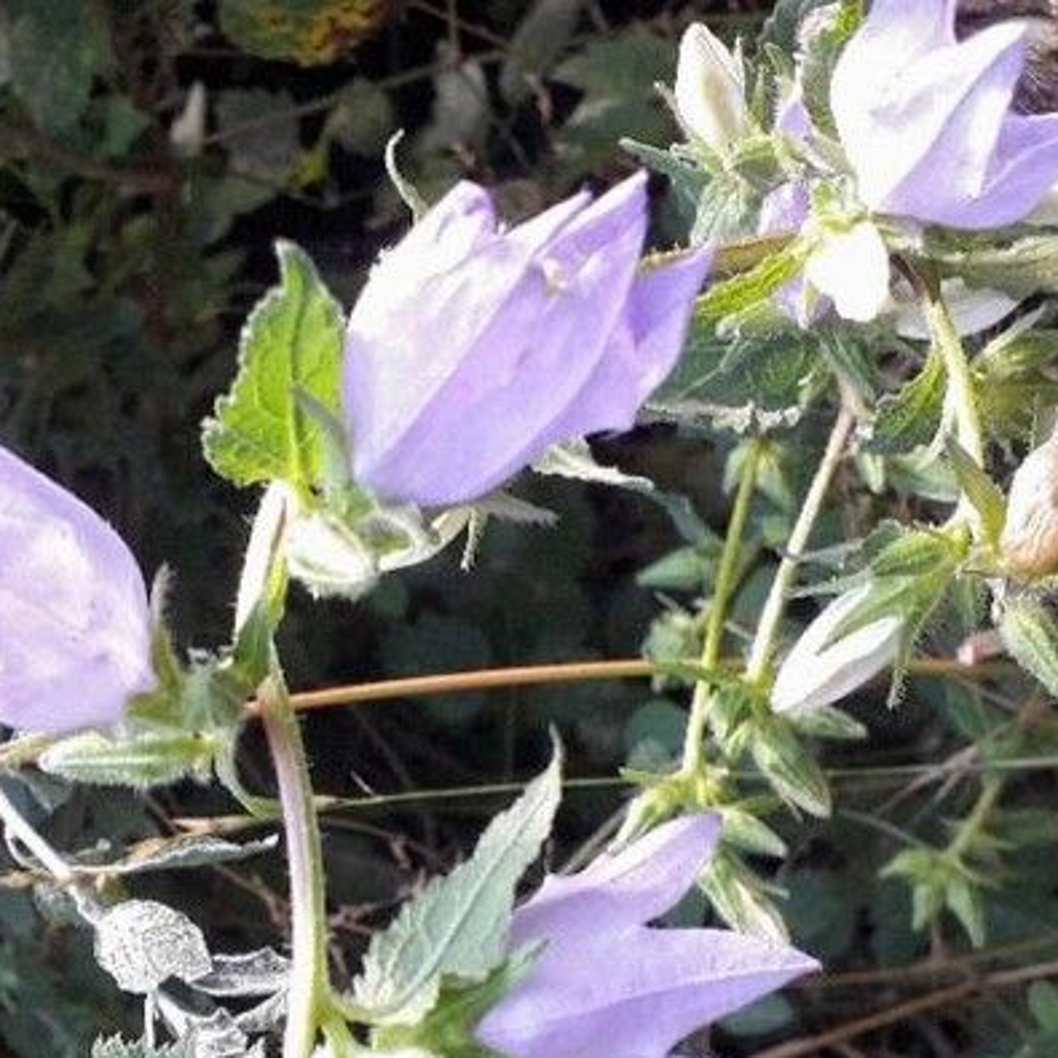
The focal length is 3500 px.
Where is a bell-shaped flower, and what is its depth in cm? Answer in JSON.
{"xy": [507, 341], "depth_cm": 32.6}
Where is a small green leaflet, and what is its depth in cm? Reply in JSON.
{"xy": [459, 912], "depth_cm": 33.3}
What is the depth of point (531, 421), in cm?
33.3
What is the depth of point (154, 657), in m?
0.34
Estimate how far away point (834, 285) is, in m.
0.38
